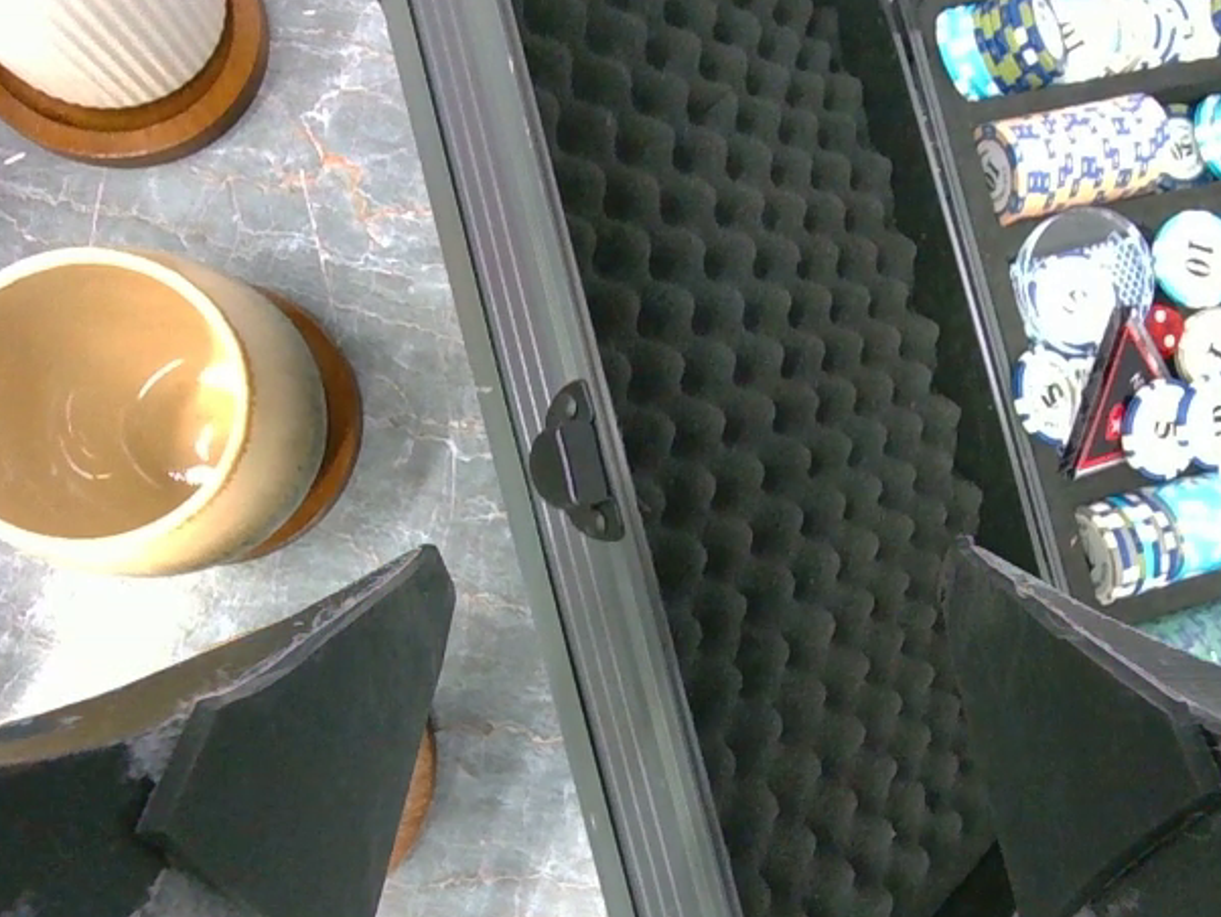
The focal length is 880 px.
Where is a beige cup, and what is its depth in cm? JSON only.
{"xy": [100, 412], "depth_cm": 29.3}
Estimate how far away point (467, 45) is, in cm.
18.7
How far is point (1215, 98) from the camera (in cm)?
37.7
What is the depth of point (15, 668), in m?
0.32
